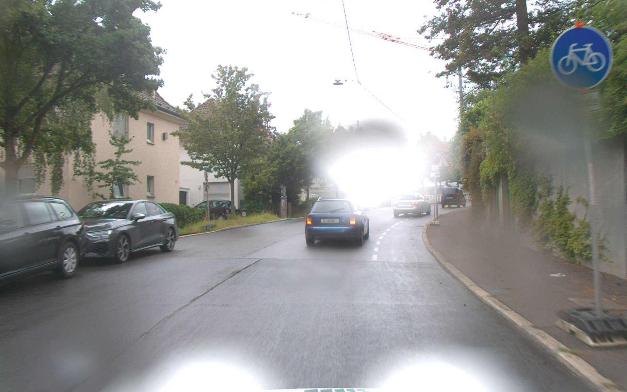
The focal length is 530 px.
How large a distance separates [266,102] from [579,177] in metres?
19.1

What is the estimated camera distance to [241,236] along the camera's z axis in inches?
772

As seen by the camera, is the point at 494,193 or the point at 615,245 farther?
the point at 494,193

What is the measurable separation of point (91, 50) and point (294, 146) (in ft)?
89.1

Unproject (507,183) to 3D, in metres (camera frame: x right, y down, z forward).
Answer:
(6.10, -0.28, 17.05)

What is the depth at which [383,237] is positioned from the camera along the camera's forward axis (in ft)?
60.0

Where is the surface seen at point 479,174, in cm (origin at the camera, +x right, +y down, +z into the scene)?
(670, -71, 2200)

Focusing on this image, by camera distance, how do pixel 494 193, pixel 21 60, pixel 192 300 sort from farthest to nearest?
pixel 494 193, pixel 21 60, pixel 192 300

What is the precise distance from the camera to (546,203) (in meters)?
12.0

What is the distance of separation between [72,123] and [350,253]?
33.2 feet

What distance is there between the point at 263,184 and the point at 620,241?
30.9 metres

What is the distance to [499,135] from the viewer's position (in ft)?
43.2

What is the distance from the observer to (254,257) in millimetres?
12547

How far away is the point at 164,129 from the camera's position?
31.9 m

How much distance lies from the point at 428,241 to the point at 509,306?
996 centimetres

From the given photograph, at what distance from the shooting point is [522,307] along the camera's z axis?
6.74 metres

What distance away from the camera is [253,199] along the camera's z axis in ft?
129

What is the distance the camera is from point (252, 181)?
38776mm

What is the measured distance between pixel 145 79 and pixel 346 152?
103 ft

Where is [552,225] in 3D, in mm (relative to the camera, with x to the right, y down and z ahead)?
(5161, 681, 11660)

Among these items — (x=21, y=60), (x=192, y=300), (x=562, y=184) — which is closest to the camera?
(x=192, y=300)

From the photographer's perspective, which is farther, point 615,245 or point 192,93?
point 192,93

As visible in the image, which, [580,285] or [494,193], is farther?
[494,193]
